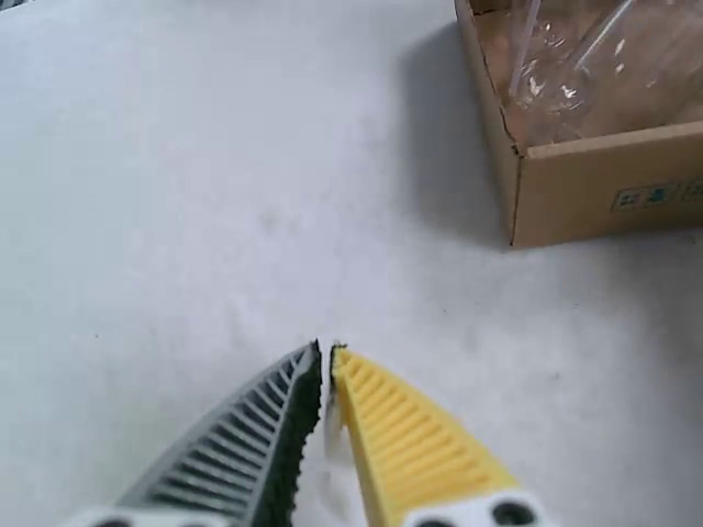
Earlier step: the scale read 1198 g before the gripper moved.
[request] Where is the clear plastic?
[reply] In the open carton
[request] Roughly how far is the box at pixel 582,187 from point 44,33 in the actual scene? (in cm)
[reply] 38.5cm
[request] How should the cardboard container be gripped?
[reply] Gently, by one side wall
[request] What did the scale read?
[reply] 1198 g
[request] distance camera the box at pixel 582,187
(in cm)
[reply] 15.2cm
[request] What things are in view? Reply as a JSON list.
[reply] ["cardboard box", "clear plastic items", "white surface", "grey gripper finger", "yellow gripper finger"]
